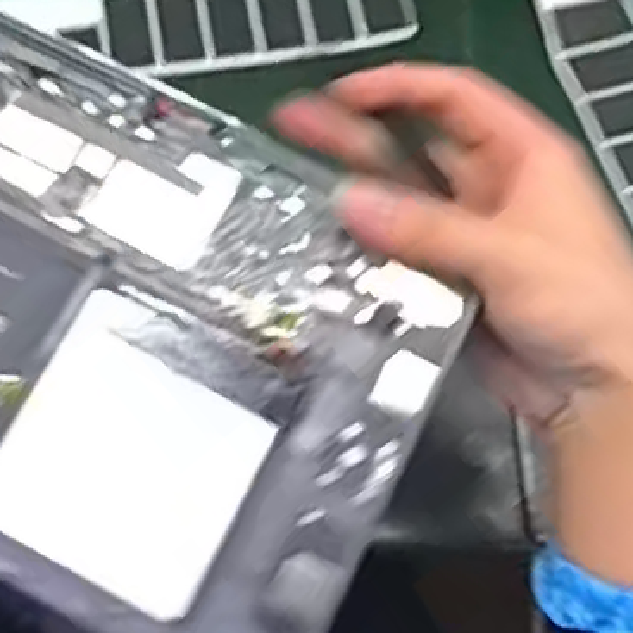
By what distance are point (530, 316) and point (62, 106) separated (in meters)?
0.173

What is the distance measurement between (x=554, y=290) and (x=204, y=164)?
0.403 ft

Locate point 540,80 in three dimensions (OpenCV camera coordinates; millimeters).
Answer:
(115, -123, 575)

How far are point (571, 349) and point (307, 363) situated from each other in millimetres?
83

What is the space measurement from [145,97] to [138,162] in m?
0.024

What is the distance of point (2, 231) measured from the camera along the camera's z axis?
356 millimetres

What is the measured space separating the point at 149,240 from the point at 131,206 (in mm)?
15

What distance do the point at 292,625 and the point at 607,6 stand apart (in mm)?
401

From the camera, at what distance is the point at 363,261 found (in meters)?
0.366

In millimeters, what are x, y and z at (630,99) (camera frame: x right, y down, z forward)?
(160, -112, 576)

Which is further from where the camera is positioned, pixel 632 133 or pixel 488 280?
pixel 632 133

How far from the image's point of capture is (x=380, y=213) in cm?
35.2

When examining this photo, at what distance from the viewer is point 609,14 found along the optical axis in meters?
0.589

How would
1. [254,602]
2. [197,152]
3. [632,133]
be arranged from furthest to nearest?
[632,133] > [197,152] > [254,602]

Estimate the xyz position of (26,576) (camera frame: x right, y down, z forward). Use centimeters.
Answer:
(-9.0, 8.1, 32.7)

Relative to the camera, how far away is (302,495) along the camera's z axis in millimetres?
343

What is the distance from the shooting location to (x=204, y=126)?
0.368 metres

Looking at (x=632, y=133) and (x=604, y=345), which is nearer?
(x=604, y=345)

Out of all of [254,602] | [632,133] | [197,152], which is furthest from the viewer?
[632,133]

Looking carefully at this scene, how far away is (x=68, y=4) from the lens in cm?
55.7

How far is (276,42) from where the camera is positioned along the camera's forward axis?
1.870ft

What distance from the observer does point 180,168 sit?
36.8 cm
